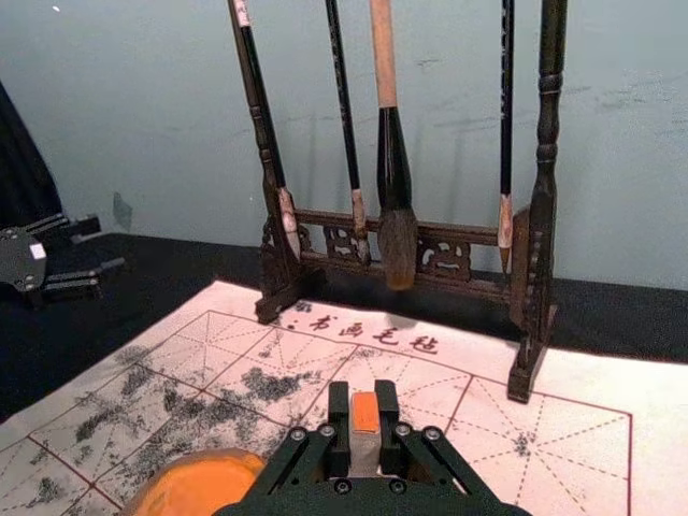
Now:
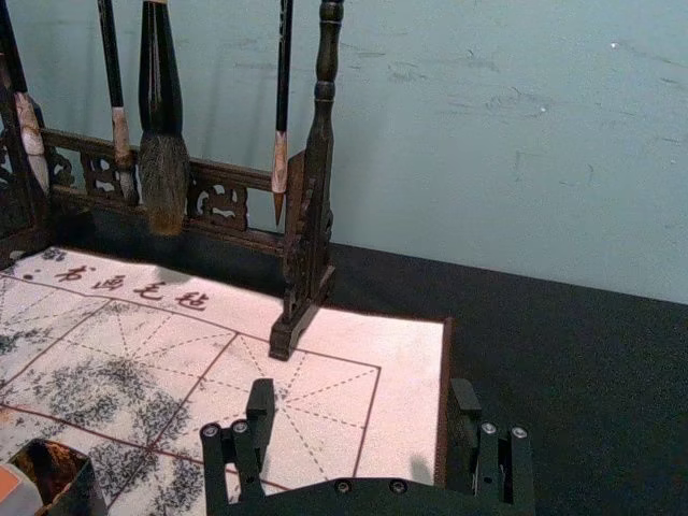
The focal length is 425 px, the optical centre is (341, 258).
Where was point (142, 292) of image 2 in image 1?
[380, 338]
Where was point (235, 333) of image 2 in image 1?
[471, 376]
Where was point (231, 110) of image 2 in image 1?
[433, 165]
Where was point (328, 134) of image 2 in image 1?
[552, 190]
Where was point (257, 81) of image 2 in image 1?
[456, 136]
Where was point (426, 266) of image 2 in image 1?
[659, 296]
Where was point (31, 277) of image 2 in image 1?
[293, 327]
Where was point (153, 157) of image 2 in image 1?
[391, 228]
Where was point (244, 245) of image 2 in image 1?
[469, 294]
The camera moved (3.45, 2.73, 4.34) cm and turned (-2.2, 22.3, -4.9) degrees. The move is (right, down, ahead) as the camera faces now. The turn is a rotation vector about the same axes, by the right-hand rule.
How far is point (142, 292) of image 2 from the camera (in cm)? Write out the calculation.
Same point in image 1: (380, 338)
Lens distortion: small
Without the rotation = (380, 338) rotated by (2.2, -22.3, 4.9) degrees = (204, 320)
Parallax in x = 204 - 142 = 62 px
Pixels from centre = 204 - 341 = -137 px
Depth = (focal length * move right - pixels from centre * move ahead) / parallax = (425 * 3.45 - (-137) * 4.34) / 62 = (1466.25 - (-594.58)) / 62 = 2060.83 / 62 = 33.2 cm
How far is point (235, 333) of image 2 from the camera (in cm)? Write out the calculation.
Same point in image 1: (471, 376)
Lens distortion: small
Without the rotation = (471, 376) rotated by (2.2, -22.3, 4.9) degrees = (292, 358)
Parallax in x = 292 - 235 = 57 px
Pixels from centre = 292 - 341 = -49 px
Depth = (focal length * move right - pixels from centre * move ahead) / parallax = (425 * 3.45 - (-49) * 4.34) / 57 = (1466.25 - (-212.66)) / 57 = 1678.91 / 57 = 29.5 cm
